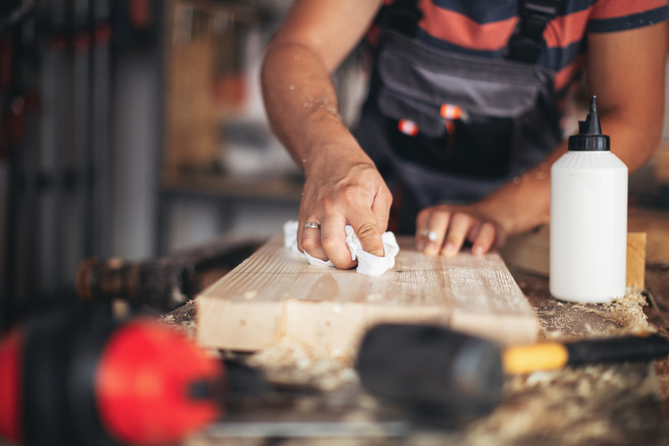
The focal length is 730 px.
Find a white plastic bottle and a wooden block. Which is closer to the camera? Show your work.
White plastic bottle: at (588, 218), depth ≈ 70.0 cm
Wooden block: at (358, 300), depth ≈ 60.7 cm
Depths: 60.7 < 70.0
Answer: wooden block
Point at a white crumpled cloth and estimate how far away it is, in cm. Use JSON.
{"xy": [355, 248], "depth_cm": 73.0}
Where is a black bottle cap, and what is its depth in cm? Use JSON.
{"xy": [590, 133], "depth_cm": 69.1}
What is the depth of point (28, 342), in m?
0.454
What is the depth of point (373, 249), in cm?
71.9
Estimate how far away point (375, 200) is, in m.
0.792
